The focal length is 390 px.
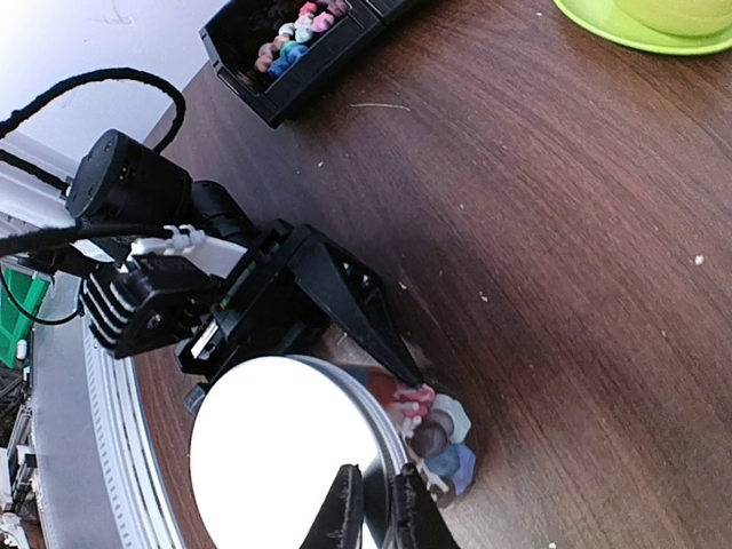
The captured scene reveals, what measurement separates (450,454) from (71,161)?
0.288m

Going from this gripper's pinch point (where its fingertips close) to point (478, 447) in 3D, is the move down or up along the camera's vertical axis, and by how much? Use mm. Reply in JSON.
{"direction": "down", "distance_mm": 31}

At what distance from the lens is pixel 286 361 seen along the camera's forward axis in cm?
11.8

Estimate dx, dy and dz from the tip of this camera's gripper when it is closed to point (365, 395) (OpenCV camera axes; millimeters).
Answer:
(-3, -20, 13)

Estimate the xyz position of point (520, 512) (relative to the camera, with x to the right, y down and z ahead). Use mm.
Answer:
(71, 114, 150)

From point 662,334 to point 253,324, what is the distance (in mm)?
197

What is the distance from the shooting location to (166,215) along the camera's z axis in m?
0.201

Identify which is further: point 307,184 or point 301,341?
point 307,184

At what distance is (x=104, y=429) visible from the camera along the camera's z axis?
1.170 ft

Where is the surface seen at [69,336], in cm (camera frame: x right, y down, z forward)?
(-48.4, 10.4, 48.4)

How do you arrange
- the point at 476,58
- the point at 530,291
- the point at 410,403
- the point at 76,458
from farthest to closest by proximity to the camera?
the point at 76,458 → the point at 476,58 → the point at 530,291 → the point at 410,403

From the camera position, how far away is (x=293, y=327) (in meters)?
0.214

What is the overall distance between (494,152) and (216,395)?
0.624 feet

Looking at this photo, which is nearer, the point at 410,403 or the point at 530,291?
the point at 410,403

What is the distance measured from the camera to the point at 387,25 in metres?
0.260

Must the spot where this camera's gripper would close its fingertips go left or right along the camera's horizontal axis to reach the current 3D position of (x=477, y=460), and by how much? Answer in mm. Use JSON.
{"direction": "right", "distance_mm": 50}

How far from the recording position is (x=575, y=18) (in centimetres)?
18.4

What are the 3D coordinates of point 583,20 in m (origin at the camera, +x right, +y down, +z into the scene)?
(0.134, -0.159, 0.183)

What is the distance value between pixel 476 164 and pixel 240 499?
0.204 meters

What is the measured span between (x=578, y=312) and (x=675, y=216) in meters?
0.072

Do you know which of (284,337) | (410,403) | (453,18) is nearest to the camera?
(410,403)

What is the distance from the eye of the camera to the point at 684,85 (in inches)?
6.17

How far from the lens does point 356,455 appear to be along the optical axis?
0.097m

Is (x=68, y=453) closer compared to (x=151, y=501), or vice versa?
(x=151, y=501)

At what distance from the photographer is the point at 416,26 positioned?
276 millimetres

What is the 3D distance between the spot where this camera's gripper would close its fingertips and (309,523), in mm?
30

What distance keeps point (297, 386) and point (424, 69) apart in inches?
9.51
